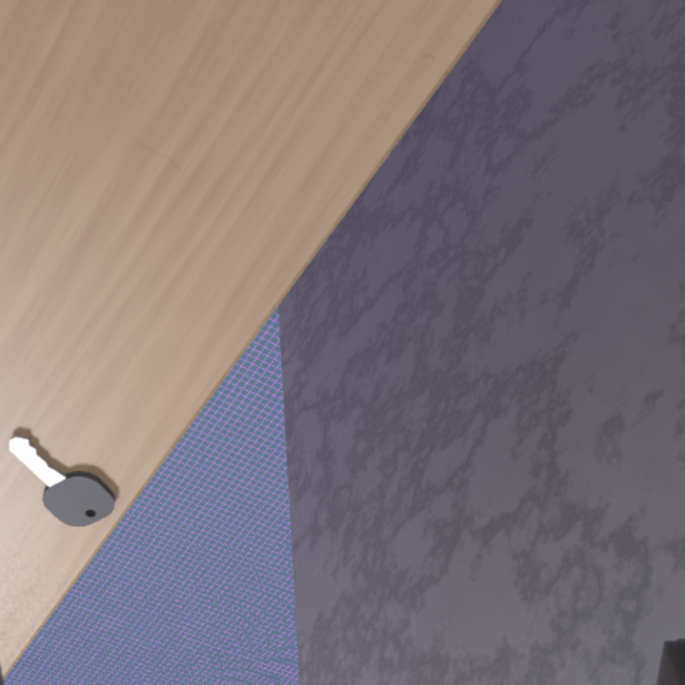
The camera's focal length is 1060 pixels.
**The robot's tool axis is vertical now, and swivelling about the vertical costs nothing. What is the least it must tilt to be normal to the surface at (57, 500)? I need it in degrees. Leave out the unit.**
0

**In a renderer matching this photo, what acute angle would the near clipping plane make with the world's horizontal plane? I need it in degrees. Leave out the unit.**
37

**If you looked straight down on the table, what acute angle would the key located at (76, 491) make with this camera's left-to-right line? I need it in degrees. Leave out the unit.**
61

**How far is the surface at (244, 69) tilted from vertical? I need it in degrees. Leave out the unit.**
90

